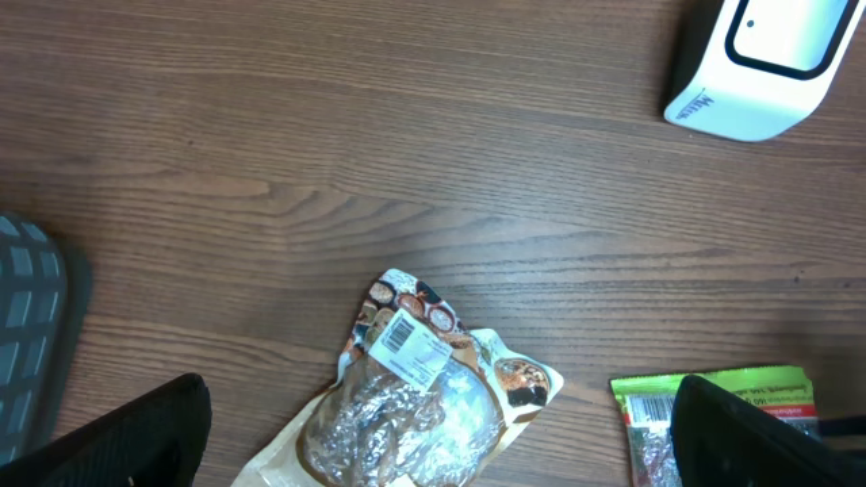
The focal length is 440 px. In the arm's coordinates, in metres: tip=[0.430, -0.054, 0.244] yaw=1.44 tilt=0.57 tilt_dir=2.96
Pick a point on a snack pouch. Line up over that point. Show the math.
Snack pouch: at (435, 398)
Spot straight below the gripper: (424, 326)
Error right in the picture ≈ 0.008 m
Error up in the picture ≈ -0.048 m
Picture right, in the arm's axes = (cos(yaw), sin(yaw)) = (cos(1.44), sin(1.44)) = (0.130, 0.991)
Picture up, in the arm's axes = (-sin(yaw), cos(yaw)) = (-0.991, 0.130)
Move = error right * picture right + error up * picture up = 0.008 * (0.130, 0.991) + (-0.048) * (-0.991, 0.130) = (0.049, 0.002) m
Target = tip + move = (0.430, -0.054) + (0.049, 0.002) = (0.479, -0.052) m
Distance to move = sqrt(0.049^2 + 0.002^2) = 0.049 m
Already lined up (within 0.02 m)? 0.049 >= 0.02, so no
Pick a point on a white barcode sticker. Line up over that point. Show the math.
White barcode sticker: at (407, 349)
Spot straight below the gripper: (424, 326)
Error right in the picture ≈ -0.011 m
Error up in the picture ≈ -0.016 m
Picture right, in the arm's axes = (cos(yaw), sin(yaw)) = (cos(1.44), sin(1.44)) = (0.130, 0.991)
Picture up, in the arm's axes = (-sin(yaw), cos(yaw)) = (-0.991, 0.130)
Move = error right * picture right + error up * picture up = -0.011 * (0.130, 0.991) + (-0.016) * (-0.991, 0.130) = (0.014, -0.013) m
Target = tip + move = (0.430, -0.054) + (0.014, -0.013) = (0.444, -0.067) m
Distance to move = sqrt(0.014^2 + (-0.013)^2) = 0.019 m
Already lined up (within 0.02 m)? 0.019 < 0.02, so yes
